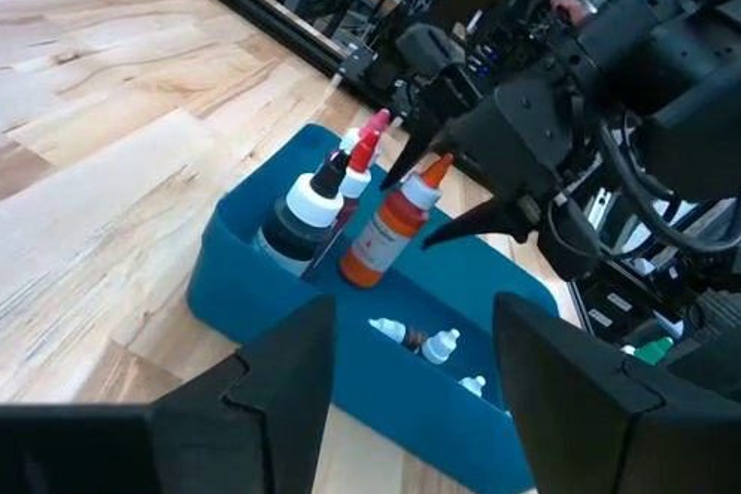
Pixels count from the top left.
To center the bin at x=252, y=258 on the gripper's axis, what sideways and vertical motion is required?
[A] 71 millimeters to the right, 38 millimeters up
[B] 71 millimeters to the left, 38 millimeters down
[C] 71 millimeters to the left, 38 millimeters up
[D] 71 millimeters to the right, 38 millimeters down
B
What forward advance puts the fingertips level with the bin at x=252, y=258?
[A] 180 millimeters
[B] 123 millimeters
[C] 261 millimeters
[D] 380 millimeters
B
